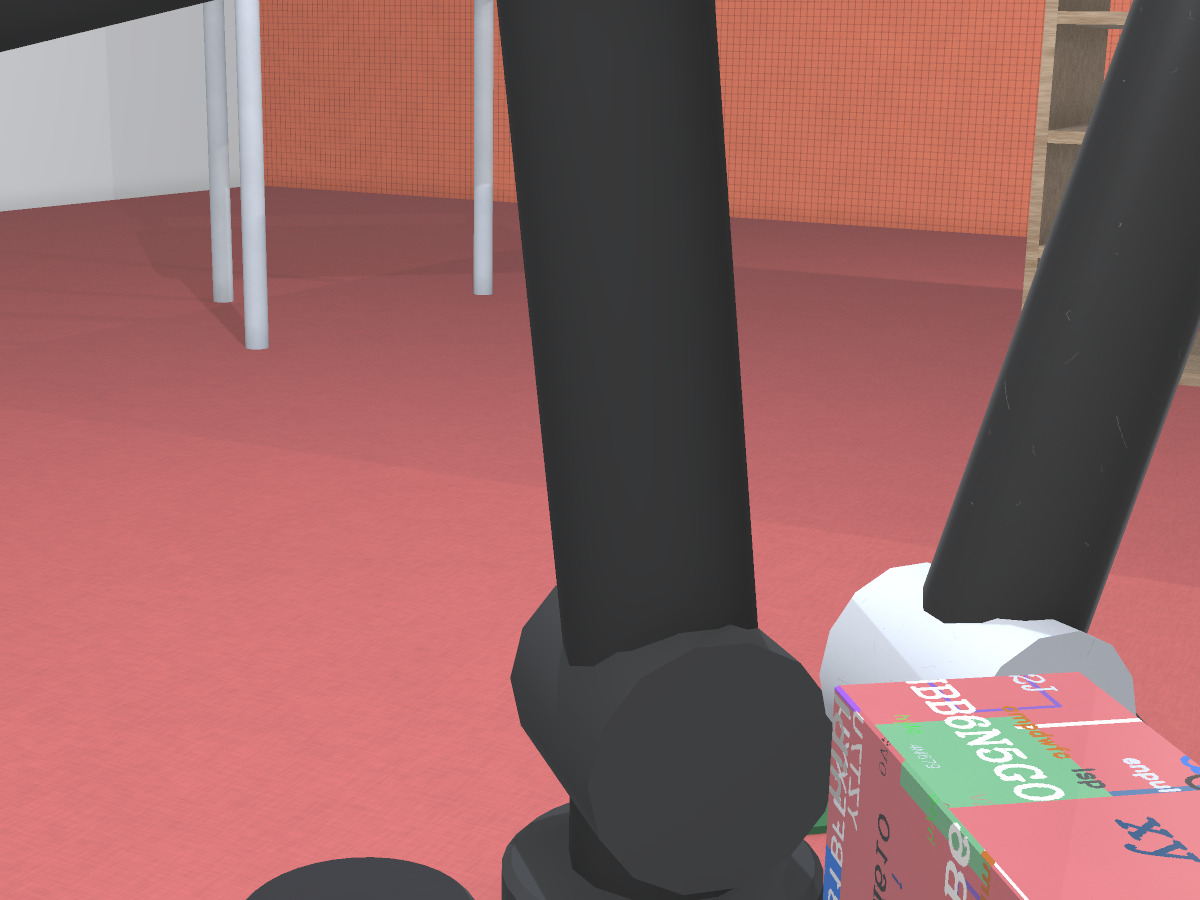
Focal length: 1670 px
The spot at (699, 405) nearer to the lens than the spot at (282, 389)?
Yes.
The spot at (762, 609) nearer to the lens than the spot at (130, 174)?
Yes.
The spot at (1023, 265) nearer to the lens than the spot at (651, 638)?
No.
